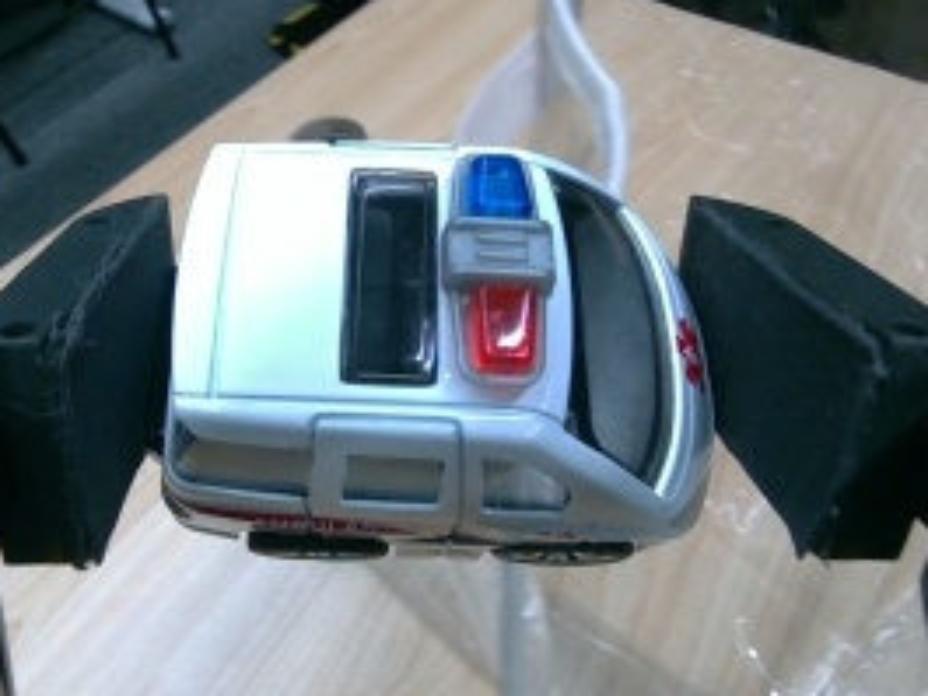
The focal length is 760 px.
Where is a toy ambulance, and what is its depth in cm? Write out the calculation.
Position in the image: (428, 354)
Opposite edges: (173, 340), (705, 370)
Apparent size = sqrt((705 - 173)^2 + (370 - 340)^2) = 533 px
True size: about 6.0 cm
Distance = focal length * true size / apparent size = 760 * 6.0 / 533 = 8.6 cm
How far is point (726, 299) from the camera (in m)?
0.090
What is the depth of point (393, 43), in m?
0.546
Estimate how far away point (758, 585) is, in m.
0.292
